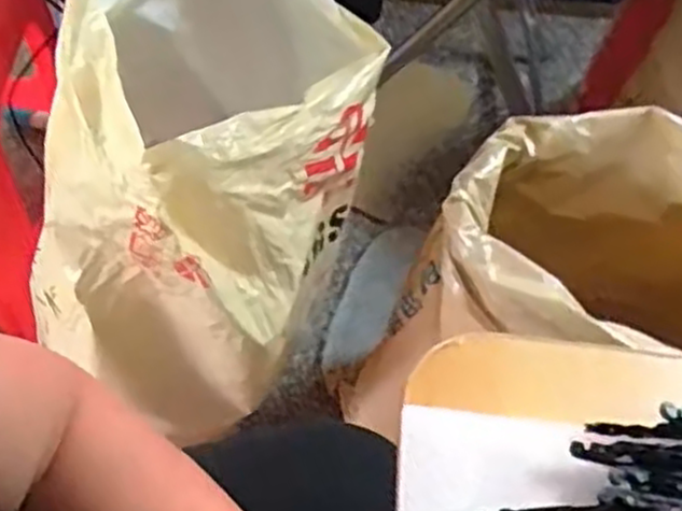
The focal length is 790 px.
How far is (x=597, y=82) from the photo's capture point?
1.358 metres

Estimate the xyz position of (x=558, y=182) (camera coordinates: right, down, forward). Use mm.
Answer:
(217, -73, 862)

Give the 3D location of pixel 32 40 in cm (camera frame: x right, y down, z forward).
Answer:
(-40.2, -28.3, 100.9)

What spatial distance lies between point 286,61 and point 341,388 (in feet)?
1.559

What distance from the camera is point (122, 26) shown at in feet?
2.701

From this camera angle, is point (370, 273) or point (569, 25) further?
point (569, 25)

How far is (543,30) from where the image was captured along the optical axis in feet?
5.706

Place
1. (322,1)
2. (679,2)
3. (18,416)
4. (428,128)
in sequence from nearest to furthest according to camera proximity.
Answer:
1. (18,416)
2. (322,1)
3. (679,2)
4. (428,128)

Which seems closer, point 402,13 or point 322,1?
point 322,1

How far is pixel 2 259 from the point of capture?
99.5 centimetres

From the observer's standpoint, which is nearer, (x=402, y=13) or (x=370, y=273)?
(x=370, y=273)

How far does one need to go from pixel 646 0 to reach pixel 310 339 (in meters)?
0.689

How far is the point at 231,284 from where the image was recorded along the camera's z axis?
0.696 metres

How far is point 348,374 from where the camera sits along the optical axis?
115.6 cm

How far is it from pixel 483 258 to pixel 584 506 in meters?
0.369

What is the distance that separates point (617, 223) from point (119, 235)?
556 millimetres

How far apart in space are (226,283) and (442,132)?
2.909 ft

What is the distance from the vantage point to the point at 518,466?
39.1 cm

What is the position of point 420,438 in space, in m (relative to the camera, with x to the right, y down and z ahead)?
(0.038, 0.090, 0.394)

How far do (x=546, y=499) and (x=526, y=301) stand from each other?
1.150 ft

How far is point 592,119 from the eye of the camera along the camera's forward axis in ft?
2.700

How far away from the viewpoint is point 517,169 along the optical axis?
84.3 centimetres

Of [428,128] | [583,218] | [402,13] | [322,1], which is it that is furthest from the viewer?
[402,13]
